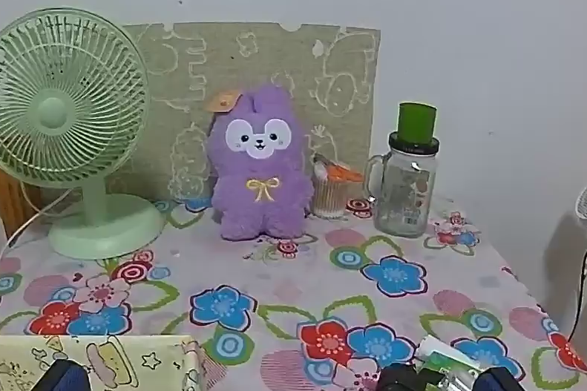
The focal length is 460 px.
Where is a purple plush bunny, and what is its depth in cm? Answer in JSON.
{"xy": [255, 141], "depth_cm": 61.8}
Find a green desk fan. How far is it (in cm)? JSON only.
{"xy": [57, 87], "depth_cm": 42.4}
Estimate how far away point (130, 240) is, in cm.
60.2
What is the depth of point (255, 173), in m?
0.609
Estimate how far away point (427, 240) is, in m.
0.642
